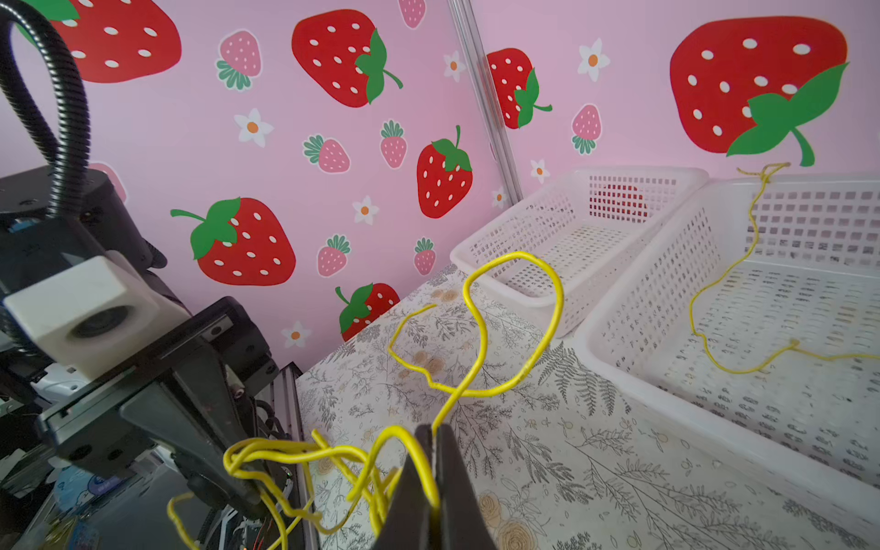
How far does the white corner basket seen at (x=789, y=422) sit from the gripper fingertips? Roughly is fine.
371 millimetres
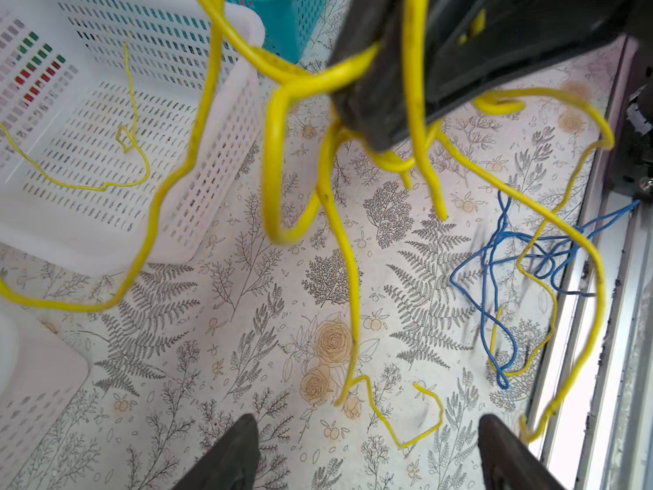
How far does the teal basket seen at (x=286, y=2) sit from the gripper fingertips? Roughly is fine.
382 millimetres
